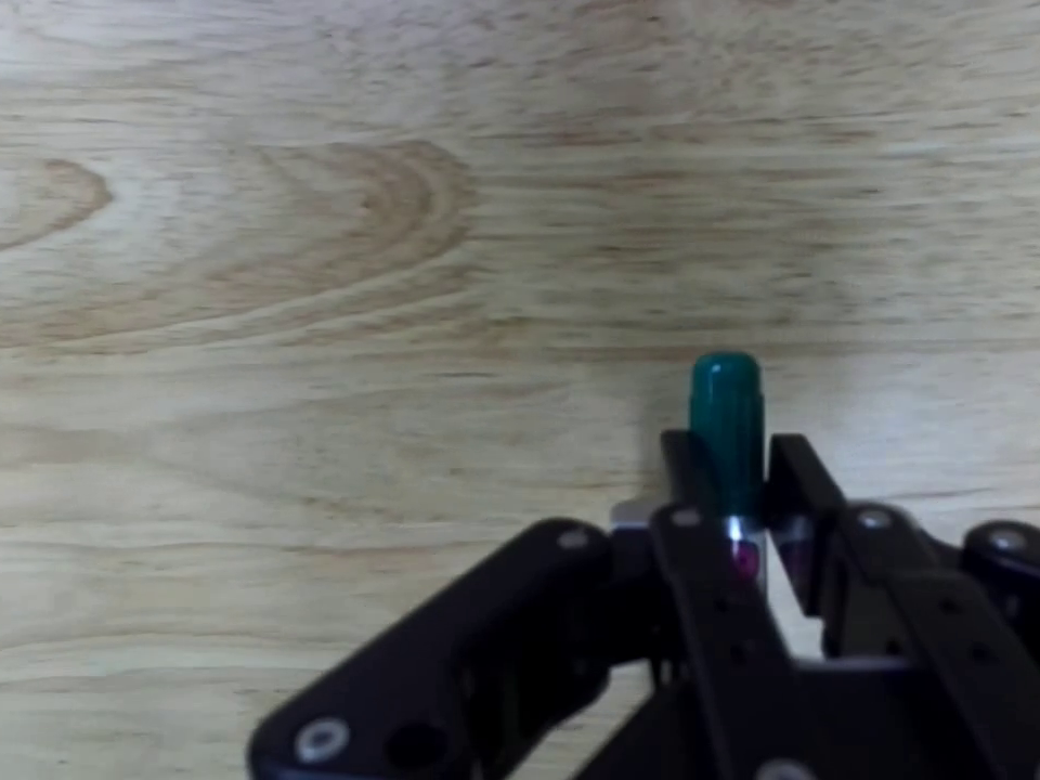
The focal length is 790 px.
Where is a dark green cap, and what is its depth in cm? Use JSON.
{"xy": [728, 402], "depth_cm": 17.1}
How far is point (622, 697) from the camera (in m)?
0.228
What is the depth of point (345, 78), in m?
0.197
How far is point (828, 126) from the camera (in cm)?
19.3
